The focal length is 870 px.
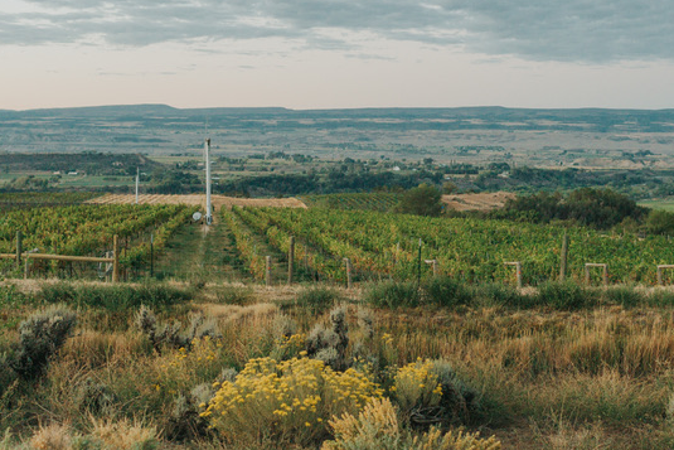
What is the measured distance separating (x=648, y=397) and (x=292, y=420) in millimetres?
4549

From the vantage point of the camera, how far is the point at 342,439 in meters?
7.30

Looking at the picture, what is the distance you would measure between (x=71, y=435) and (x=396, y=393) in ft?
12.1

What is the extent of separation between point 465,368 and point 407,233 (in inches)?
1571

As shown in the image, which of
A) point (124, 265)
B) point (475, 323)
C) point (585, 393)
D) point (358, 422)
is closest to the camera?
point (358, 422)

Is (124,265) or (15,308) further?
(124,265)

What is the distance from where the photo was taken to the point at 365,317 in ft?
48.5

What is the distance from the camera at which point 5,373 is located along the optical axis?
10.7 meters

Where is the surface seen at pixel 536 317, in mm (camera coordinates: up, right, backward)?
(-1759, 3807, -16484)

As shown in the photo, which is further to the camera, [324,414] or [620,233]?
[620,233]

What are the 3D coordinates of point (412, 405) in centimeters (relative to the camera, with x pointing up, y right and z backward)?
(-194, 83, -949)

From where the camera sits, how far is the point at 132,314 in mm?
17031

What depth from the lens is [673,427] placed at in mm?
8611

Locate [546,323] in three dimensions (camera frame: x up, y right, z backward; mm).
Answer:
(-1839, 3913, -16116)

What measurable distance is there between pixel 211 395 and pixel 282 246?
3907 cm

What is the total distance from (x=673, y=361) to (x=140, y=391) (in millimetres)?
7965

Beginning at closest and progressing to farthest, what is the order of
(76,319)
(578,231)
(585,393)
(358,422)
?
(358,422)
(585,393)
(76,319)
(578,231)

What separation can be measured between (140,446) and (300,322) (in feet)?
33.2

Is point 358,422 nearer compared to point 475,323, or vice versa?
point 358,422

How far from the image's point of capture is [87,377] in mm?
10635

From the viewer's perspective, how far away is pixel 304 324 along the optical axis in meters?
15.7

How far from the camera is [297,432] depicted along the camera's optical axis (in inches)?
341

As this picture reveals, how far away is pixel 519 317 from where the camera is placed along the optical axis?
16544 millimetres
